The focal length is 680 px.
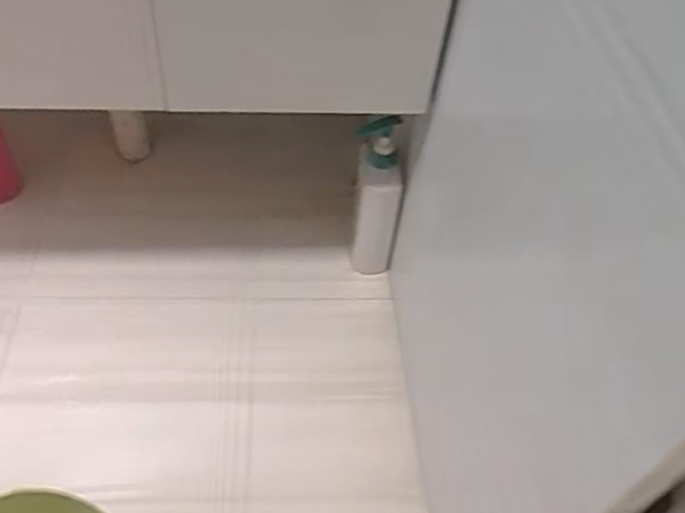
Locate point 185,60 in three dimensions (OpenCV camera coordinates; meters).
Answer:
(-0.147, -0.184, 0.636)

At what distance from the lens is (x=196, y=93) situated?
65.7cm

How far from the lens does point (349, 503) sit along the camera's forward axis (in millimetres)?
756

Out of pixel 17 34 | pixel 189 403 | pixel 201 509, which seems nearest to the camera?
pixel 17 34

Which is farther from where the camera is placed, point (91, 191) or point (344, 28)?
point (91, 191)

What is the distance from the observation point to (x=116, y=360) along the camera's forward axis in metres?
0.84

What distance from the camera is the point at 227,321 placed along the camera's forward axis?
0.90 metres

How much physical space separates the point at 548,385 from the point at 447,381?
118 mm

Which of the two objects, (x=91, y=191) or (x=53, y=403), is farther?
(x=91, y=191)

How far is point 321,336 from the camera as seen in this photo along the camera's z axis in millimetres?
893

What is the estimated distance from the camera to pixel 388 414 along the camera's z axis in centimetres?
82.9

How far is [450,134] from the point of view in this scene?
77.0cm

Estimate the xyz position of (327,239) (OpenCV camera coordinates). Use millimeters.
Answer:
(-22, -25, 991)

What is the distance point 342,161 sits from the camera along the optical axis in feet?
3.43

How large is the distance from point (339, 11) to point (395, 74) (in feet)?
0.28

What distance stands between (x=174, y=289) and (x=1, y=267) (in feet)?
0.78

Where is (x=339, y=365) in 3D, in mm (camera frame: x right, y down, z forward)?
(-4, 139, 869)

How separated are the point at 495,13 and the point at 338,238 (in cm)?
43.9

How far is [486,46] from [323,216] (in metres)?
0.44

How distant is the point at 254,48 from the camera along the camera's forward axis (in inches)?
25.13

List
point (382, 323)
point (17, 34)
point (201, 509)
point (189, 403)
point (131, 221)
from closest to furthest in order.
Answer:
point (17, 34) → point (201, 509) → point (189, 403) → point (382, 323) → point (131, 221)

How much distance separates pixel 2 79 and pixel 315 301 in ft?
1.54
